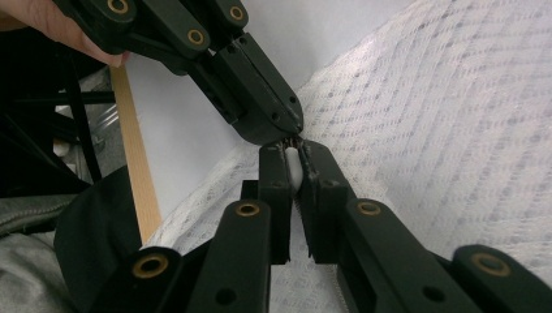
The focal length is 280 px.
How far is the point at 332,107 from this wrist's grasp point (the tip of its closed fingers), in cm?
3.3

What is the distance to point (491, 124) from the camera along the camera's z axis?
9.4cm

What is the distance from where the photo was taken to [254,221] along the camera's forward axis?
0.064 meters

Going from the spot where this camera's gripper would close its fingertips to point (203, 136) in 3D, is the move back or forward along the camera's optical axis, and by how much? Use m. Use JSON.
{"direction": "forward", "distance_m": 0.034}

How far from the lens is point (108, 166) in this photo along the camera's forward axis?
3.551 ft

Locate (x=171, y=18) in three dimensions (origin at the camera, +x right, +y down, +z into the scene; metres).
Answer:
(-0.032, -0.042, 0.087)

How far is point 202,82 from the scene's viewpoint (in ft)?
0.327

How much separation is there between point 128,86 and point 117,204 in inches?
3.29

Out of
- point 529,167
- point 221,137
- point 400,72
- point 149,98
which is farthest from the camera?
point 149,98

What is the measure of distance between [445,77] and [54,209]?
1.120ft

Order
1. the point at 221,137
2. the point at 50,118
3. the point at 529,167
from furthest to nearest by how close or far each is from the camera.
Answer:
the point at 50,118, the point at 221,137, the point at 529,167

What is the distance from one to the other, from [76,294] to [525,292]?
22.2cm

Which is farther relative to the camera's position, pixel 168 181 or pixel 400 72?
pixel 168 181

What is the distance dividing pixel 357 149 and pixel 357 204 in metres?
0.047

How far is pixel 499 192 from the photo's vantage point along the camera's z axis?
88 millimetres

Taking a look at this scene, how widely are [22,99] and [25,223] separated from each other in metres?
1.115

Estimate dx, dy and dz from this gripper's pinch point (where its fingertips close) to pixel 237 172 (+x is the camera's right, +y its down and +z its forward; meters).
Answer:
(-0.026, 0.001, 0.018)

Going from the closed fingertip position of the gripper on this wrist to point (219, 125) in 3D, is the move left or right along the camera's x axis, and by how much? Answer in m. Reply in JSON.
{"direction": "left", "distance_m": 0.037}

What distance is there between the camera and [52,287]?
0.196 m

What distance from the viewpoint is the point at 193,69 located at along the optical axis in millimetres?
97

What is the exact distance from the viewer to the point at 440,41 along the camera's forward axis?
10.8 cm

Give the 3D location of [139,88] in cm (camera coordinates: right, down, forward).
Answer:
(-8.7, -4.4, 18.2)

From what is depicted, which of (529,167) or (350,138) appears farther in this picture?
(350,138)

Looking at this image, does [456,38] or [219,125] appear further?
[219,125]

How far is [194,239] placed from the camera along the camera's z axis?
12.9 centimetres

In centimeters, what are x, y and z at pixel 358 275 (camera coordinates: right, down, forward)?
(1.9, 2.8, 6.5)

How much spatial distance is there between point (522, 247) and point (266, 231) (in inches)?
3.04
